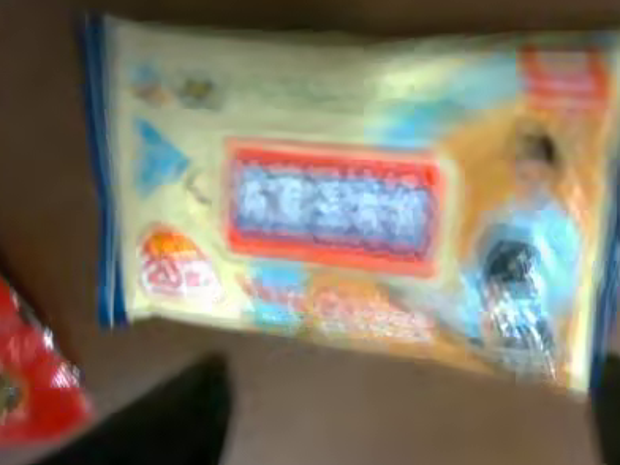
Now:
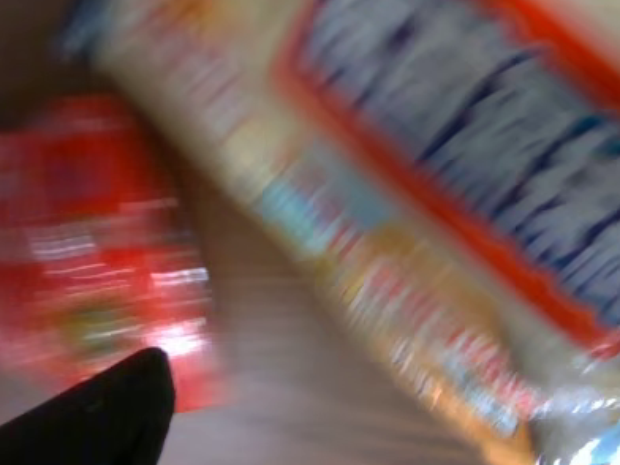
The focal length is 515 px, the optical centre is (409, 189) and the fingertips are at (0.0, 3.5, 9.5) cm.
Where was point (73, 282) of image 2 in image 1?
out of view
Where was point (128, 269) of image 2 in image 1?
[4, 350]
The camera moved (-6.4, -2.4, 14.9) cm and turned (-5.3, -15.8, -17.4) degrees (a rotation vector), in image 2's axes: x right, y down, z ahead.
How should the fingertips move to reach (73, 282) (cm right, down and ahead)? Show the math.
In image 1: out of view, so can't triangulate
Estimated depth ≈ 17.2 cm
Right of the camera ≈ -11.4 cm
Down from the camera ≈ 3.1 cm
From the fingertips = (right, down, depth) - fingertips = (-11.4, 3.1, 17.2) - (0.0, 3.5, 9.5) = (-11.4, -0.4, 7.7) cm
Between the fingers? no
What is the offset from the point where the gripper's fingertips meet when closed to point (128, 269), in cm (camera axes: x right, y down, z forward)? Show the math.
In image 1: (4, 350)
Lens distortion: small
Corrected for the turn = (4, 350) rotated by (5.3, 15.8, 17.4) degrees = (182, 192)
Parallax in y = 192 - 269 = -77 px
Pixels from centre = 192 - 189 = 3 px
Depth = (focal length × move down - pixels from centre × move ahead) / parallax = (515 × (-2.4) - 3 × 14.9) / (-77) = (-1236 - 44.7) / (-77) = -1280.7 / (-77) = 16.6 cm
Right of the camera = (x - centre x) × depth / focal length = (128 - 409) × 16.6 / 515 = -9.1 cm
Down from the camera = (y - centre y) × depth / focal length = (269 - 189) × 16.6 / 515 = 2.6 cm
From the fingertips = (right, down, depth) - fingertips = (-9.1, 2.6, 16.6) - (0.0, 3.5, 9.5) = (-9.1, -0.9, 7.1) cm
Between the fingers? no
